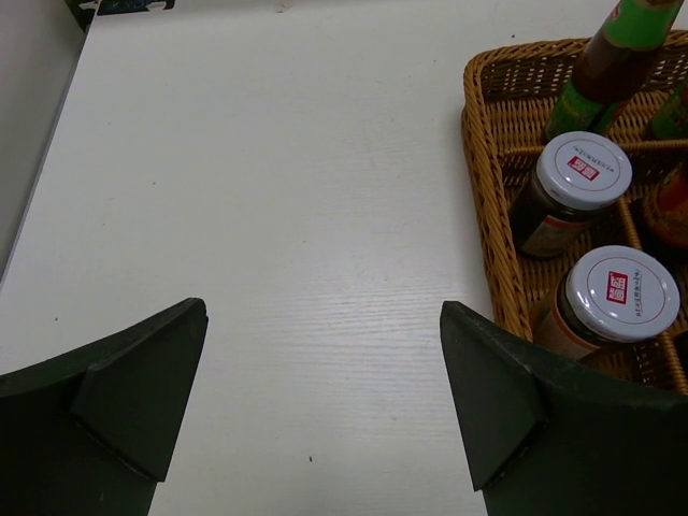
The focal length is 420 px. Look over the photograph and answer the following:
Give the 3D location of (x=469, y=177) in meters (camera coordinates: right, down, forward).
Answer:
(0.133, -0.084, 0.420)

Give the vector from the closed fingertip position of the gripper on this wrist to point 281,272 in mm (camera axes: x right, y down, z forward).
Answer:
(-46, -7, 247)

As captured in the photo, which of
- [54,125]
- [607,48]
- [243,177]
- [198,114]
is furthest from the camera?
[54,125]

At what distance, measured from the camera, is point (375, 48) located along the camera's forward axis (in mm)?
504

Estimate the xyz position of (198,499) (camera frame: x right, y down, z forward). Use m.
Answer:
(-0.107, 0.184, 0.325)

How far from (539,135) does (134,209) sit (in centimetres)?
42.4

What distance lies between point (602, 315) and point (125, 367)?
26.0 centimetres

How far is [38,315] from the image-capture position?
402 millimetres

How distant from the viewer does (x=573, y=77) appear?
1.121 ft

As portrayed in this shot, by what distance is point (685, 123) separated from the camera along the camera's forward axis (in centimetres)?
36.4

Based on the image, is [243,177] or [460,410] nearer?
[460,410]

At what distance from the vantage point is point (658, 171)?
1.226 ft

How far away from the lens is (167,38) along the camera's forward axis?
0.55m

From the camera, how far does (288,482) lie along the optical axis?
1.062ft

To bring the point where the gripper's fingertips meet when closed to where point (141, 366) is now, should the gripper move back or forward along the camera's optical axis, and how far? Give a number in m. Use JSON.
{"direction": "back", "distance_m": 0.047}

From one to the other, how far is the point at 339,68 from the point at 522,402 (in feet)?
1.60

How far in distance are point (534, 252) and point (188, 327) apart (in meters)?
0.32

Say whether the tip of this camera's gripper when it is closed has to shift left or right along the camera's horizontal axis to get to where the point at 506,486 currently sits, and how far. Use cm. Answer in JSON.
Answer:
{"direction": "right", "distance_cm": 4.3}

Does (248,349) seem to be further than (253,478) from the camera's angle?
Yes

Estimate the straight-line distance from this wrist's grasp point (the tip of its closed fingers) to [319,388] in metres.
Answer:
0.22

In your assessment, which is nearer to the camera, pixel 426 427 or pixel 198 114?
pixel 426 427

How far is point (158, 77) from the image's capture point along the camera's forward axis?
1.704 ft

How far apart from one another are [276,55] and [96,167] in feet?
0.82

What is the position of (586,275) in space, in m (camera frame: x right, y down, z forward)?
(0.157, 0.008, 0.262)

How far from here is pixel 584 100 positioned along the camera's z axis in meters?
0.34

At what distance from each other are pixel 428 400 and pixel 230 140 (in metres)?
0.34

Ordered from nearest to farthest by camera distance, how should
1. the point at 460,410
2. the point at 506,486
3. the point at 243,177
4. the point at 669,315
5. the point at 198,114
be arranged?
the point at 506,486 → the point at 460,410 → the point at 669,315 → the point at 243,177 → the point at 198,114
